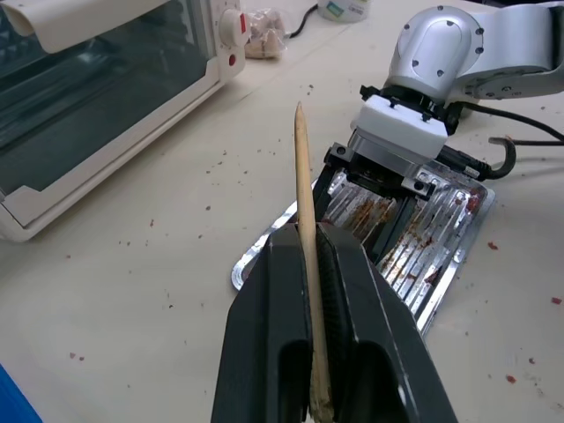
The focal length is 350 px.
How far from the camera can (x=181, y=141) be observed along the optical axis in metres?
0.38

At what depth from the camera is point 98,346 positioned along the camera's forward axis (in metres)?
0.23

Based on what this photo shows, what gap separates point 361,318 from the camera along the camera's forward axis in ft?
0.20

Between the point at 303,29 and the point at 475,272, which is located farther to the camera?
the point at 303,29

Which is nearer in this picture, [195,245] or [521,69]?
[521,69]

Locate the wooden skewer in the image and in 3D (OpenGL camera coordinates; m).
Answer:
[304,176], at (0.008, 0.012, -0.120)

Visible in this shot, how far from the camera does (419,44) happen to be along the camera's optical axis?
24.1 centimetres

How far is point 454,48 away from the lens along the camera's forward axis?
0.24m

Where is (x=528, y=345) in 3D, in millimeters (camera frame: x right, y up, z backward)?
(165, -89, -226)

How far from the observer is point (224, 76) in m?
0.40

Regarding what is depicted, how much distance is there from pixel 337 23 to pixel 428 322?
0.52 meters

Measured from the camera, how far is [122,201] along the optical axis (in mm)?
324

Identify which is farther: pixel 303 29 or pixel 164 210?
pixel 303 29

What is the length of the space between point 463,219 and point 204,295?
0.735ft

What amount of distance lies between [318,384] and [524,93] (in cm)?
27.5

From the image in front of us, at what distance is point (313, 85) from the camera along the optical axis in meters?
0.45

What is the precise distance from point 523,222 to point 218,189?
0.897 feet

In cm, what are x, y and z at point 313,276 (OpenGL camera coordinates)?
(0.8, -1.5, -8.1)
